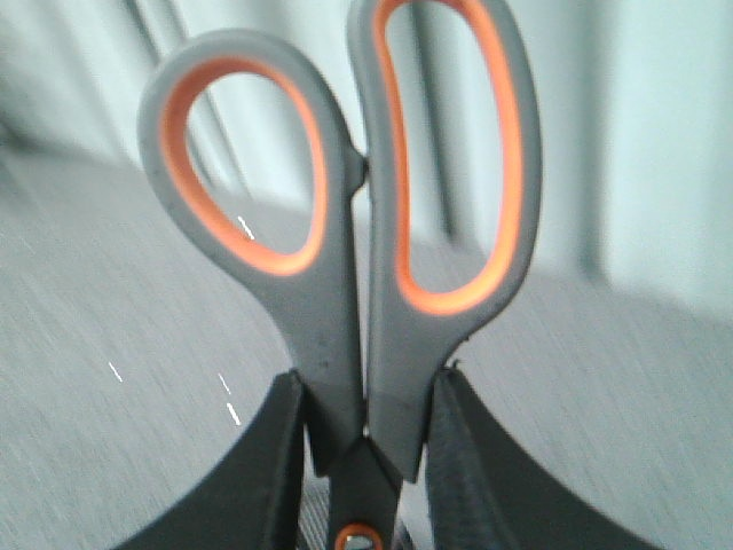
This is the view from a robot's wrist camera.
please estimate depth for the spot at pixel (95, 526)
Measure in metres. Roughly 0.396 m.
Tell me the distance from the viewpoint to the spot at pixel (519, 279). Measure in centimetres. Roughly 12.5 cm.
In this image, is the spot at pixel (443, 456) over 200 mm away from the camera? No.
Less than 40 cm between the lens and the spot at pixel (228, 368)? No.
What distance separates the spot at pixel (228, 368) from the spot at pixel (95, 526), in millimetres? Roughly 154 mm.
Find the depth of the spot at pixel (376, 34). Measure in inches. Roughly 4.4 in.
